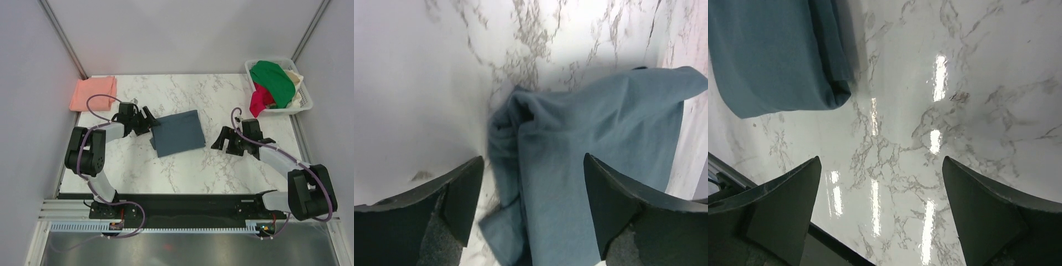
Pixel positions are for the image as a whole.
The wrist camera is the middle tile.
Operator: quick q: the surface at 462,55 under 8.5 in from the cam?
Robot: Yes
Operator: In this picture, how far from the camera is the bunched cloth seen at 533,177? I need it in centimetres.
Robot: ~15.7 cm
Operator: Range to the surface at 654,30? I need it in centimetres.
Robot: ~25.2 cm
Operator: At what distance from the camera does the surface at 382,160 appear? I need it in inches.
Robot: ~4.5 in
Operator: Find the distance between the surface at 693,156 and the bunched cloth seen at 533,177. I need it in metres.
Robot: ~0.527 m
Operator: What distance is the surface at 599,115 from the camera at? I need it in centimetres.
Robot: ~16.8 cm
